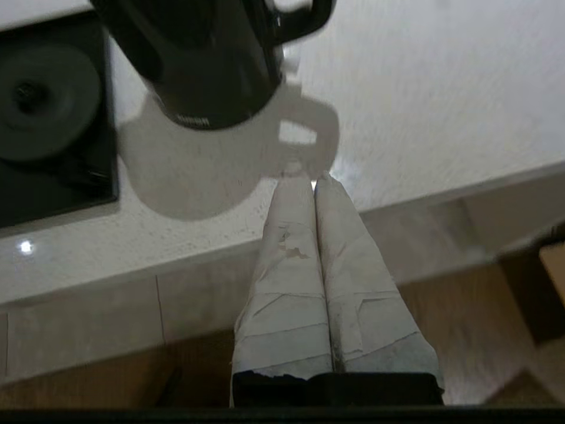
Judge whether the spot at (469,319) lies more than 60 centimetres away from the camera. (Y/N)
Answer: Y.
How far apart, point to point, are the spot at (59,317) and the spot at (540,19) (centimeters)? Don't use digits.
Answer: One hundred thirty-six centimetres.
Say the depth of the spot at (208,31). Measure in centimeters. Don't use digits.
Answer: Twenty-six centimetres.
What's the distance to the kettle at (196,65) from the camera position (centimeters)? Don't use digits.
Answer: Twenty-nine centimetres.
